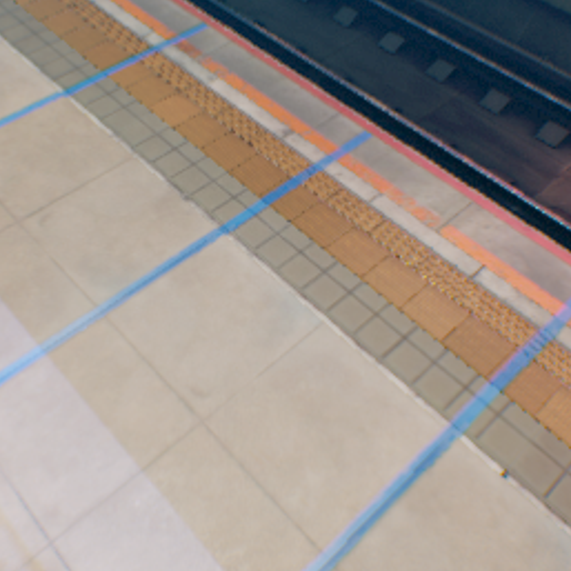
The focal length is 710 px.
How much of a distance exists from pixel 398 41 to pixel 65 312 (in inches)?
297

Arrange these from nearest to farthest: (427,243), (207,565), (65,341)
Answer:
(207,565) → (65,341) → (427,243)

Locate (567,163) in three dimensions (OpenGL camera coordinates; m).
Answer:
(3.96, 1.78, -10.20)

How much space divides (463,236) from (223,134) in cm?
301

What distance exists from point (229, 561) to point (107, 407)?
1.65 m

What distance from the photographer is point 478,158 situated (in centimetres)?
1016

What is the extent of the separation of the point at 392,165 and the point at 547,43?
4.83 metres

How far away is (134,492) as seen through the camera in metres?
5.81

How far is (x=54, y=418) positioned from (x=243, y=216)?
113 inches

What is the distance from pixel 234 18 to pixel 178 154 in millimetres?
4438

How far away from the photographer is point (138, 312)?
22.3ft

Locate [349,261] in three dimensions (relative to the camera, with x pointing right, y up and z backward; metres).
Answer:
(0.64, 0.28, -7.35)

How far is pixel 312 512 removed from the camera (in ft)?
19.1

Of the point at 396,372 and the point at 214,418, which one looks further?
the point at 396,372

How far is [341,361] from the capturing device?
663 cm

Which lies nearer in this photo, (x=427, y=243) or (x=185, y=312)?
(x=185, y=312)

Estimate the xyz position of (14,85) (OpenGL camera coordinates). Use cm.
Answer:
(-347, 257, -867)

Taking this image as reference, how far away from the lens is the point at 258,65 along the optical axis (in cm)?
922

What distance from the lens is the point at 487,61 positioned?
10930 mm

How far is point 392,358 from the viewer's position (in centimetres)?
671

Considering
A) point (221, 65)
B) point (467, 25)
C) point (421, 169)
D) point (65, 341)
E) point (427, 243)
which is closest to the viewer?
point (65, 341)

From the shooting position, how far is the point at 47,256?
7.12 metres

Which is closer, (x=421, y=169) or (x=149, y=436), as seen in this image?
(x=149, y=436)
